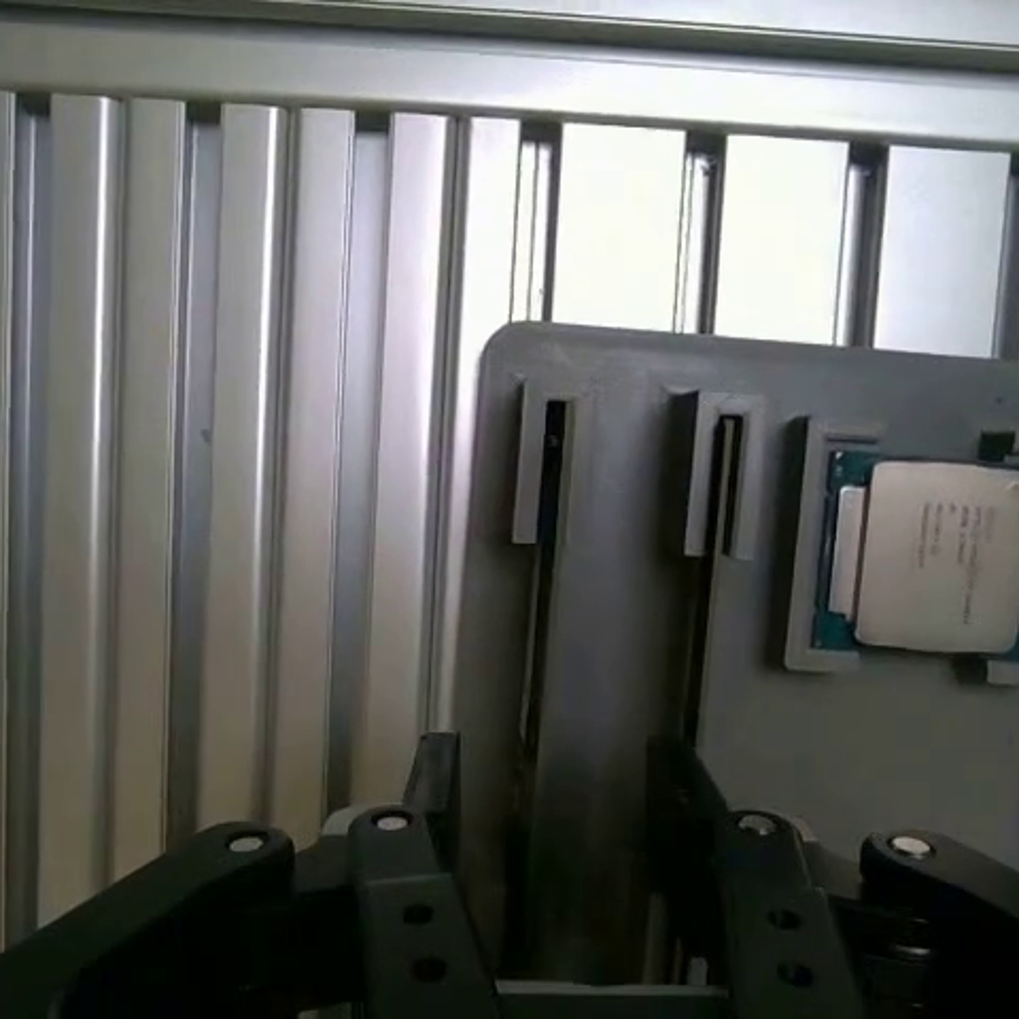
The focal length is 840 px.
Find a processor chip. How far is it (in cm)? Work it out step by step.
Location: (947, 525)
Edges: (934, 650), (954, 464)
Size in pixels = √((954 - 934)² + (650 - 464)²) = 187 px
Actual size ≈ 4.2 cm
Depth = focal length × actual size / size in pixels = 840 × 4.2 / 187 = 18.9 cm
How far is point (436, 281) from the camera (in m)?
0.202
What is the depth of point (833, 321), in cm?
20.3
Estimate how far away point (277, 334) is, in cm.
20.3
